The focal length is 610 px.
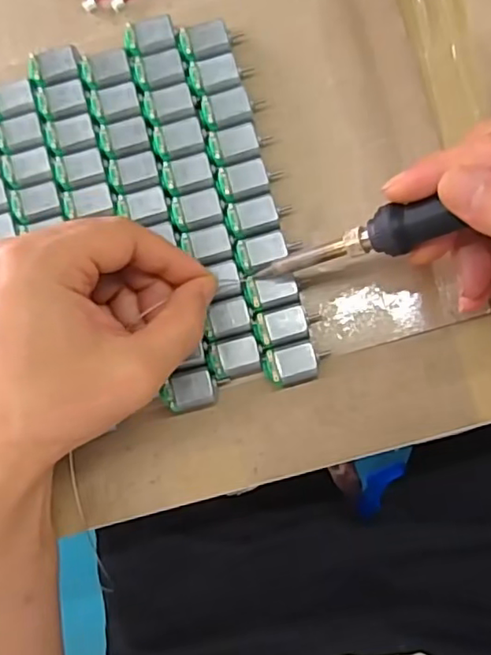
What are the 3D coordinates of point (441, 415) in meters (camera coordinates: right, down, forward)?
(0.102, 0.047, 0.305)

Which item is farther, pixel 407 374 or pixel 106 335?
pixel 407 374

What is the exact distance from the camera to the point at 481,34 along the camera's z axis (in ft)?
1.063

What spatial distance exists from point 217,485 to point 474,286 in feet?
0.534

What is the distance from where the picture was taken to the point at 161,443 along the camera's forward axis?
1.076 feet

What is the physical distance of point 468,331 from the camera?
30.6cm

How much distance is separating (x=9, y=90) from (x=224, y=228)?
0.140 metres

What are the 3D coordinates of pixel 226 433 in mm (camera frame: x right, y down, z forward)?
(-9, 57, 322)

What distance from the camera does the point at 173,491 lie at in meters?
0.321

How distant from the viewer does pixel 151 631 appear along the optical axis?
1.435ft

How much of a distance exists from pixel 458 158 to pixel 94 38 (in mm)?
225

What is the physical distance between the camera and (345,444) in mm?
310

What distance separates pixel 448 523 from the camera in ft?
1.424

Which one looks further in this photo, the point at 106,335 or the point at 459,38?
the point at 459,38

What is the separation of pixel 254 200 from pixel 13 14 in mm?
181

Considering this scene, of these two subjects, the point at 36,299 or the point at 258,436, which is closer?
the point at 36,299

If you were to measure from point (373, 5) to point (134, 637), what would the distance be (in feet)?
1.442

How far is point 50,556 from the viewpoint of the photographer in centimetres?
30.6

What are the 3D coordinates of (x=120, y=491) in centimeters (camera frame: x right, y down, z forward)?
(-6.5, 8.8, 32.5)

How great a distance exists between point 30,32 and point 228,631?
1.317ft

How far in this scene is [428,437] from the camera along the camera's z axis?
0.306m
